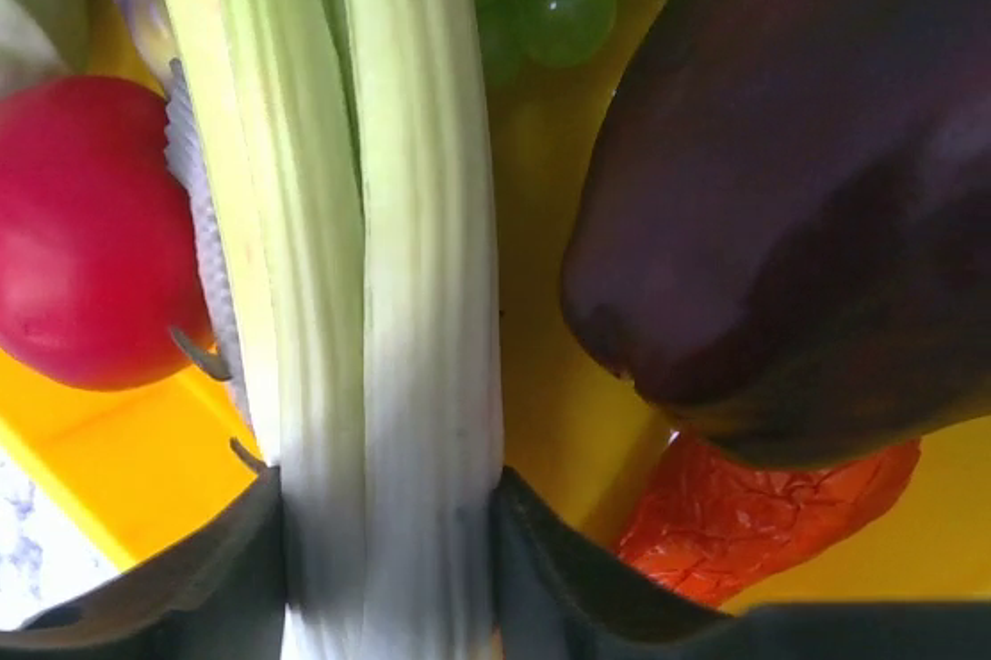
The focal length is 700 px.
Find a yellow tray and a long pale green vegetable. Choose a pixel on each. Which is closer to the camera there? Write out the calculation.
Yellow tray: at (138, 464), depth ≈ 22.1 cm
Long pale green vegetable: at (359, 255), depth ≈ 11.2 cm
Compare the depths: 11.2 < 22.1
Closer: long pale green vegetable
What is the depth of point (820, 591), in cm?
16.2
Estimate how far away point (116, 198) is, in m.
0.160
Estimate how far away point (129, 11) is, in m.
0.165
